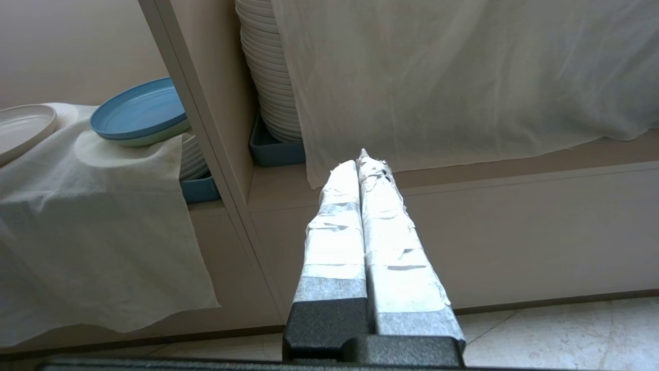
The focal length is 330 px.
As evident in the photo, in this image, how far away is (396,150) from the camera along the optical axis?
50.7cm

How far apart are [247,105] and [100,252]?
323 mm

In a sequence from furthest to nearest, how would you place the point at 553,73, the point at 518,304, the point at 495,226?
the point at 518,304 → the point at 495,226 → the point at 553,73

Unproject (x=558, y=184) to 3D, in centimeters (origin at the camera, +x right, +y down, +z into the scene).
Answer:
(33.8, -0.6, 48.1)

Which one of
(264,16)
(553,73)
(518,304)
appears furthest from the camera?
(518,304)

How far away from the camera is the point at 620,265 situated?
2.036 feet

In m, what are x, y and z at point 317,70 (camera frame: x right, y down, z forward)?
(-0.016, -0.158, 0.442)

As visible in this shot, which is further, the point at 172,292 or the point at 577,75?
the point at 172,292

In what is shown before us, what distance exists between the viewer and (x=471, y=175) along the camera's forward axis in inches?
18.64

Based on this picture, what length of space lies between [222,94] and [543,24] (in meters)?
0.429

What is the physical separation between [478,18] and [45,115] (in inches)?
28.74

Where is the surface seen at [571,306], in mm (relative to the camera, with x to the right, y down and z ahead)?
(522, 252, 700)

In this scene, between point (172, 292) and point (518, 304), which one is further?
point (518, 304)

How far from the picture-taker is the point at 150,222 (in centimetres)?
49.0

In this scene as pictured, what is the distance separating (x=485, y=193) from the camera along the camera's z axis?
48.1 centimetres

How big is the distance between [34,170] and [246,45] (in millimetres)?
377

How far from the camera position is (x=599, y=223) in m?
0.541

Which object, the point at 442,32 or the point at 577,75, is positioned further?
the point at 577,75

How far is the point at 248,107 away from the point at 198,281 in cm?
30.5

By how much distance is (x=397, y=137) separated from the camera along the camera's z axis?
502mm

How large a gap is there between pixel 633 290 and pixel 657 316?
57 mm

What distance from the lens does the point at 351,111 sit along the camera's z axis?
1.559 feet

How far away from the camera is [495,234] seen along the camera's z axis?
0.541 m
